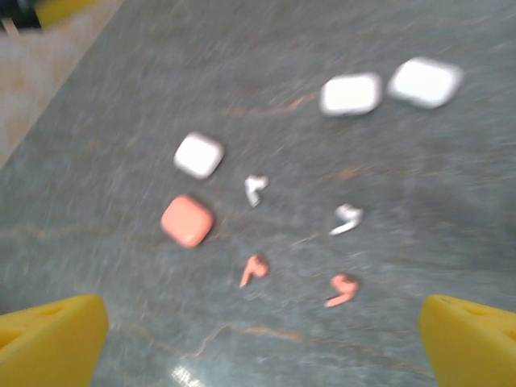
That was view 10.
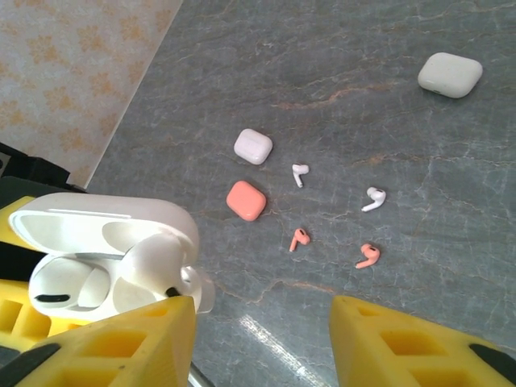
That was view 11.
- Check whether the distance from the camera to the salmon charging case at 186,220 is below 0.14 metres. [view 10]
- No.
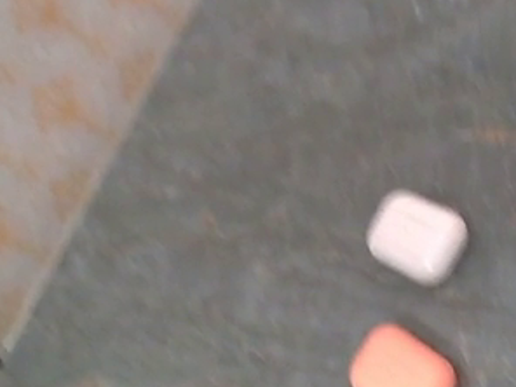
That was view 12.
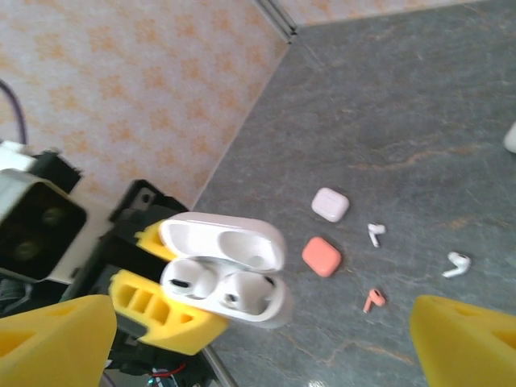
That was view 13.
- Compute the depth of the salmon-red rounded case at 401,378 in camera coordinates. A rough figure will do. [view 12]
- Approx. 0.35 metres.
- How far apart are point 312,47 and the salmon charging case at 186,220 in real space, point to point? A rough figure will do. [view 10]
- Approx. 0.27 metres.
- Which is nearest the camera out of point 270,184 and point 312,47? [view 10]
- Point 270,184.
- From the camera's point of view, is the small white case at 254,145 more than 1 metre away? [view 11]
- No.
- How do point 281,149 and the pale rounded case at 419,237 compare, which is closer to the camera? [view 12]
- The pale rounded case at 419,237.
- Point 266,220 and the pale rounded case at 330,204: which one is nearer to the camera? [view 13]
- The pale rounded case at 330,204.
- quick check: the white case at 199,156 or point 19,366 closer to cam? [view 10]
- Point 19,366.
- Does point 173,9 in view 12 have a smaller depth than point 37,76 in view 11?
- No.
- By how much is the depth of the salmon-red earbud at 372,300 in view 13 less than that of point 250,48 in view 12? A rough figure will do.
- 0.21 metres.
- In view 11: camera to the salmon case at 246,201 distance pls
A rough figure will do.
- Approx. 0.45 metres.
